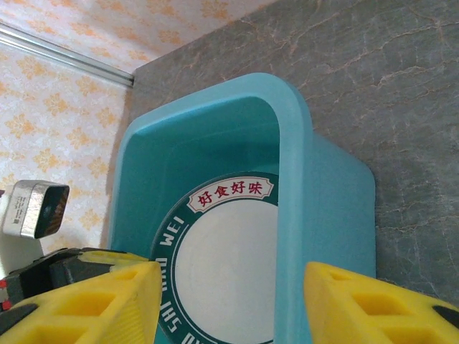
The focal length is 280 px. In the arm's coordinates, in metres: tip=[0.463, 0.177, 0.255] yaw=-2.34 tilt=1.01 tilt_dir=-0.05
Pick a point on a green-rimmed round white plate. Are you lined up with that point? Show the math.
Green-rimmed round white plate: at (214, 249)
Spot straight below the gripper: (418, 251)
Error right in the image: about -0.117 m
Error up in the image: about 0.002 m
Image right, in the arm's axes = (cos(yaw), sin(yaw)) = (cos(-2.34), sin(-2.34)) = (-0.696, -0.718)
Image up, in the arm's axes = (-sin(yaw), cos(yaw)) = (0.718, -0.696)
Move = error right * image right + error up * image up = -0.117 * (-0.696, -0.718) + 0.002 * (0.718, -0.696) = (0.083, 0.083) m
Goal = tip + move = (0.463, 0.177) + (0.083, 0.083) = (0.546, 0.260) m
Distance to move = sqrt(0.083^2 + 0.083^2) = 0.117 m
Lined up (within 0.02 m)? 0.117 >= 0.02, so no
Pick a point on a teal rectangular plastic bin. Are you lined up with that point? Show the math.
Teal rectangular plastic bin: at (247, 123)
Spot straight below the gripper: (418, 251)
Error right in the image: about -0.074 m
Error up in the image: about 0.102 m
Image right, in the arm's axes = (cos(yaw), sin(yaw)) = (cos(-2.34), sin(-2.34)) = (-0.696, -0.718)
Image up, in the arm's axes = (-sin(yaw), cos(yaw)) = (0.718, -0.696)
Move = error right * image right + error up * image up = -0.074 * (-0.696, -0.718) + 0.102 * (0.718, -0.696) = (0.125, -0.018) m
Goal = tip + move = (0.463, 0.177) + (0.125, -0.018) = (0.588, 0.159) m
Distance to move = sqrt(0.125^2 + (-0.018)^2) = 0.126 m
Lined up (within 0.02 m)? 0.126 >= 0.02, so no
